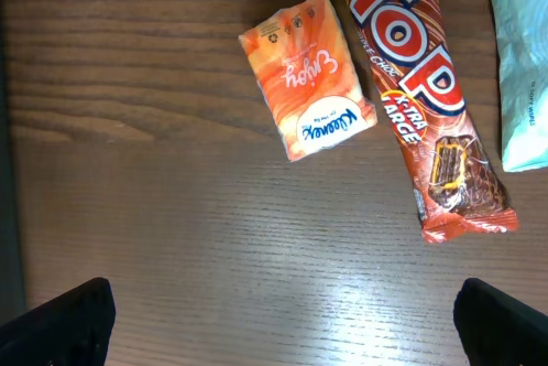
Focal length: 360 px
Give your best guess for how wide the orange packet at <296, 50> is.
=> 4.7 cm or so.
How long is the orange packet at <296, 50>, measured along its longest visible side?
=> Somewhere around 7.4 cm.
